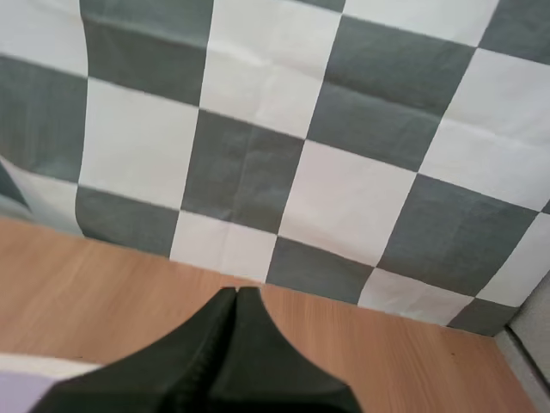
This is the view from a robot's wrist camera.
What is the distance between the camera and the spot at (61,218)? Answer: 51.9cm.
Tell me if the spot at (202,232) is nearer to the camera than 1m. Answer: Yes.
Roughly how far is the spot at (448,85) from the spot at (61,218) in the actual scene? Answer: 58.2cm.
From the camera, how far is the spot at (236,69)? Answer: 42.9cm.
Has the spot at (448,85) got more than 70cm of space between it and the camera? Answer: No.
